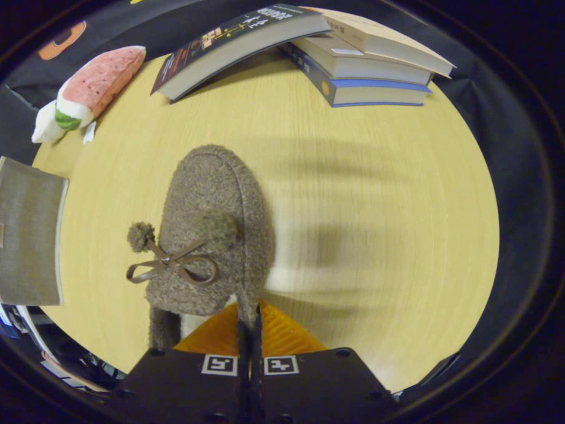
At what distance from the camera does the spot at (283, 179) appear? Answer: 7.5 inches
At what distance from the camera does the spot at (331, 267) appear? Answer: 6.5 inches
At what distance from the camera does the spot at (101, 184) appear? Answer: 7.6 inches
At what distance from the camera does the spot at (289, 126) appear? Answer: 8.2 inches
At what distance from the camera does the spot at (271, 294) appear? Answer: 6.2 inches
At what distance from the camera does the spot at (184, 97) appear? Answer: 9.0 inches
